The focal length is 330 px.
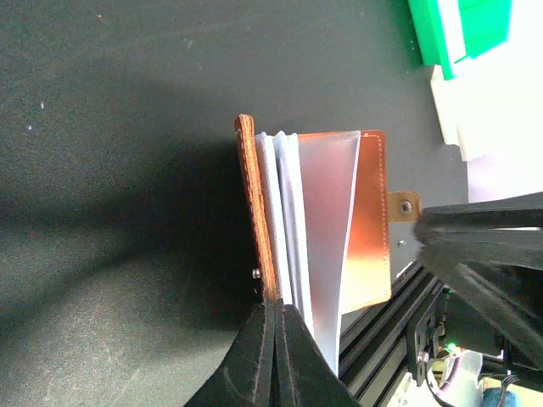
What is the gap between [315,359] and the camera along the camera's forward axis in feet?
0.200

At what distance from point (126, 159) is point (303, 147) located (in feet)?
0.229

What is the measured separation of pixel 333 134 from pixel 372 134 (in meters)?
0.020

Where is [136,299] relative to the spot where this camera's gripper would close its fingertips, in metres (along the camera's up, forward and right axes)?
(-0.001, 0.025, -0.050)

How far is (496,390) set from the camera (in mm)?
679

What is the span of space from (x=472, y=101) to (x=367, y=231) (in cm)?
31.0

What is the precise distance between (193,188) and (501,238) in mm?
122

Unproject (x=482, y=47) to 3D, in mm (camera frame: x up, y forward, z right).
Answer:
(168, 348, 222)

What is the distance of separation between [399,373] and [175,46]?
13.18 inches

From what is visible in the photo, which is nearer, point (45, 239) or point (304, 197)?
point (45, 239)

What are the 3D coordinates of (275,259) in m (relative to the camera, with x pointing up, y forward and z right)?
(-0.017, 0.104, 0.001)

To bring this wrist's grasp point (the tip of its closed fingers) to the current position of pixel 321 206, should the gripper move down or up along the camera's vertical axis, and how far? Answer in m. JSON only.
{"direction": "up", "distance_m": 0.033}

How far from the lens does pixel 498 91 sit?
461mm

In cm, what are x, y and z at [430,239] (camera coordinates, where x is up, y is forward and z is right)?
(-1.4, 13.6, 6.5)

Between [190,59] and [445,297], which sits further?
[445,297]

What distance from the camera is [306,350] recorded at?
64mm

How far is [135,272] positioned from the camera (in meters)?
0.121

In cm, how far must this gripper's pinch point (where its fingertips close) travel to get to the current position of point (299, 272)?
2.0

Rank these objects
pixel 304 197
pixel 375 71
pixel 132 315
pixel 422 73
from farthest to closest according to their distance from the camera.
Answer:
pixel 422 73 > pixel 375 71 > pixel 304 197 > pixel 132 315

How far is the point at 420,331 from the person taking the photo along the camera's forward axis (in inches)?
13.29

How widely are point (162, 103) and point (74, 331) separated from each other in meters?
0.086

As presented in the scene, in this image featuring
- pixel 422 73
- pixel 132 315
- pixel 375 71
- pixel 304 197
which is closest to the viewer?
pixel 132 315

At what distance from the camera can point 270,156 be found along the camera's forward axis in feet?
0.334

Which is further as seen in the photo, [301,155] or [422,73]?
[422,73]

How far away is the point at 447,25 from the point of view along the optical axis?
1.040ft

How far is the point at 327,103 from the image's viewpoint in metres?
0.220

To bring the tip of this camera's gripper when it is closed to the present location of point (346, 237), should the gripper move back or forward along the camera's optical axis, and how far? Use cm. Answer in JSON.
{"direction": "forward", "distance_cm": 4.4}
